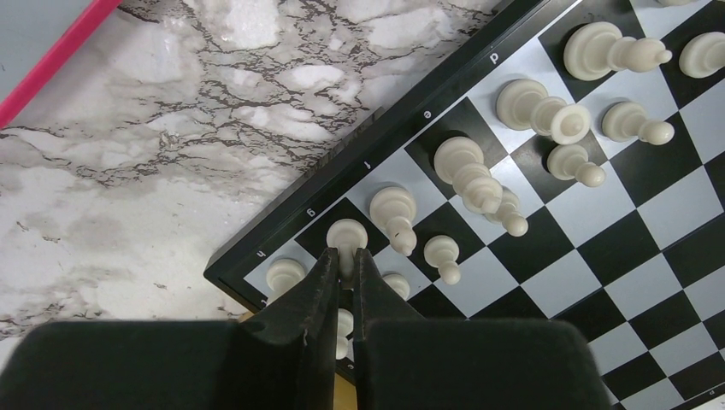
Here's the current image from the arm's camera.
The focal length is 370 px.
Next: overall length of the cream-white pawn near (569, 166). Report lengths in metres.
0.022 metres

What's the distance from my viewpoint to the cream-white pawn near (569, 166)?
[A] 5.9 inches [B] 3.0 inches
A

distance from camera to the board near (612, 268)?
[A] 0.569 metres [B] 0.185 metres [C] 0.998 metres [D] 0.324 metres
B

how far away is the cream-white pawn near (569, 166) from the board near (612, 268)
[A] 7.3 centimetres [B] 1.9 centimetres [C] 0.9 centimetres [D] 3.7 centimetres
A

